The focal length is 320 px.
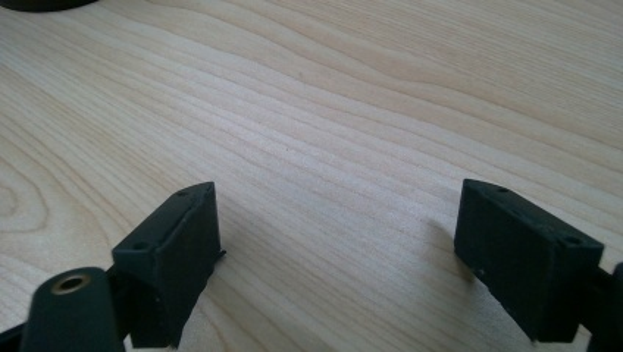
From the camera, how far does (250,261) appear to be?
0.331ft

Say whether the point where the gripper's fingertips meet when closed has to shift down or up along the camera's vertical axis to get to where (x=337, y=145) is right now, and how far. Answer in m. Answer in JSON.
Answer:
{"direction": "up", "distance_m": 0.018}

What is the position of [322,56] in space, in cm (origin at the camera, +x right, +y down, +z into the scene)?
(0.5, -5.5, 14.7)

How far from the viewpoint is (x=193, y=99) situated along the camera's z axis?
134 mm

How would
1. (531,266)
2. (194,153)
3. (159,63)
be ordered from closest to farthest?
(531,266) → (194,153) → (159,63)

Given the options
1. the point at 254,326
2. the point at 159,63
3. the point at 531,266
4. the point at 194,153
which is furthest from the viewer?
the point at 159,63

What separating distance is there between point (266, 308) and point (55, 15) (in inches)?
7.16

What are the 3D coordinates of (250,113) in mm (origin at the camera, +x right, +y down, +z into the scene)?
(-25, -25, 130)

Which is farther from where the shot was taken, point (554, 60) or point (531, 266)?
point (554, 60)

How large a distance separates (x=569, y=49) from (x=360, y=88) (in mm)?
104

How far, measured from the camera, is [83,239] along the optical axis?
104mm

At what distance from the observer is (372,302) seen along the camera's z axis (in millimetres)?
95

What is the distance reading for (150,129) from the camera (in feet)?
0.415

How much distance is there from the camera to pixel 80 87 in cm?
13.8

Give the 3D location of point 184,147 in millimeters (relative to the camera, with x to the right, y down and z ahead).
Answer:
(-48, -11, 122)

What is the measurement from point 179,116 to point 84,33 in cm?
7.8

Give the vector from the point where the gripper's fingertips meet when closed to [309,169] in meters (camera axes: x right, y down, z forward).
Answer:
(-0.009, -0.009, 0.005)

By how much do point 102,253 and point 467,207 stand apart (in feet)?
0.364

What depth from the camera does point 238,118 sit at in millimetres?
129

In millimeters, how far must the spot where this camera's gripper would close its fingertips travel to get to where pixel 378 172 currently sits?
18

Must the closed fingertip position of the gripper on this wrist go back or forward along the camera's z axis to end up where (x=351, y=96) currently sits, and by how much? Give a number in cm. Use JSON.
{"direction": "forward", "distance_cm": 2.3}

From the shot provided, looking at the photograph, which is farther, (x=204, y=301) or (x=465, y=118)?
(x=465, y=118)

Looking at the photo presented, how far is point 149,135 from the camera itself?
0.410 feet

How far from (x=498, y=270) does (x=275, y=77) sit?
0.111 m

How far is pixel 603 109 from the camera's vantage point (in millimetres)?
132

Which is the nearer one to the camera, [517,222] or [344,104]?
[517,222]

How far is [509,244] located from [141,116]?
0.133 meters
